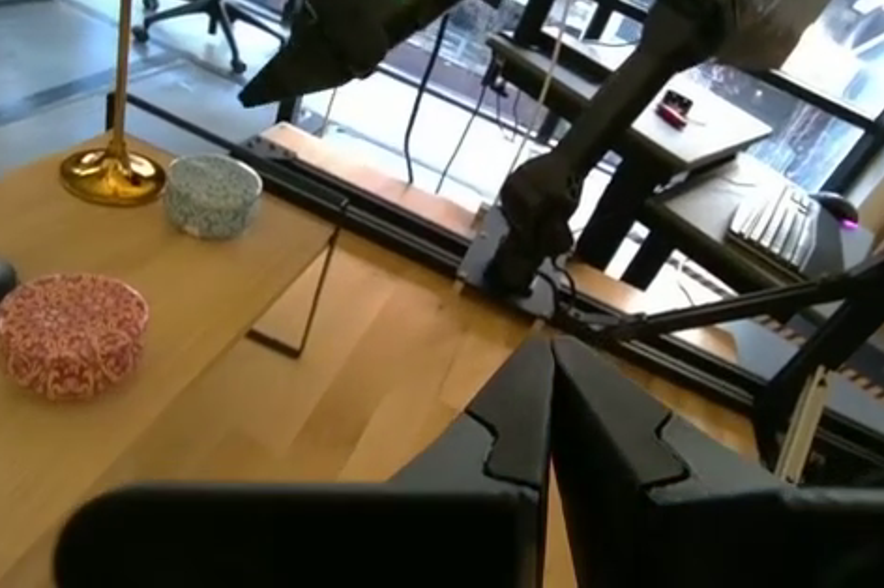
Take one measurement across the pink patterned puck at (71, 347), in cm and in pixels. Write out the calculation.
Actual span ≈ 6.2 cm
Edge pixels: (71, 276), (71, 399)
Span in the image = 399 - 276 = 123 px
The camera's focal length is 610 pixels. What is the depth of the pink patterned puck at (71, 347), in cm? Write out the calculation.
Distance = focal length × actual span / span in the image = 610 × 6.2 / 123 = 30.7 cm
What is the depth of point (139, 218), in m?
0.41
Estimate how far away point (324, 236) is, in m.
0.47
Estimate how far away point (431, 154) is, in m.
2.80
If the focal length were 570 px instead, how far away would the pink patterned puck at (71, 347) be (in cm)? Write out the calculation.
Distance = focal length × actual span / span in the image = 570 × 6.2 / 123 = 28.7 cm
